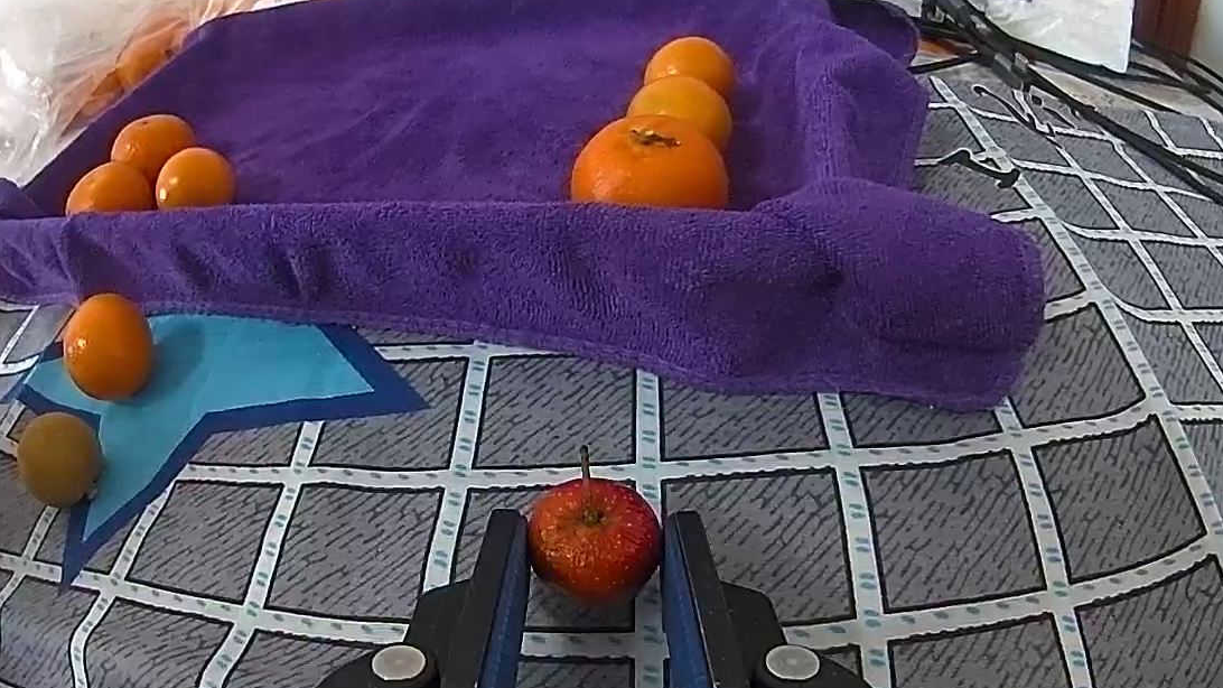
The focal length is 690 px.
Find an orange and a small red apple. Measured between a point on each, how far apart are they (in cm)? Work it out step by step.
Orange: pixel (105, 334), depth ≈ 16.8 cm
Small red apple: pixel (596, 536), depth ≈ 10.9 cm
Difference across the image ≈ 14.9 cm
Depth difference = 16.8 - 10.9 = 5.9 cm
Total distance = √(difference across the image² + depth difference²) = √(14.9² + 5.9²) = 16.0 cm
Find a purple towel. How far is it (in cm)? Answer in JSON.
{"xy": [403, 137], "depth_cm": 25.5}
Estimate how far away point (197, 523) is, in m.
0.147
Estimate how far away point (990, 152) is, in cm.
20.9
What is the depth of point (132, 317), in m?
0.175
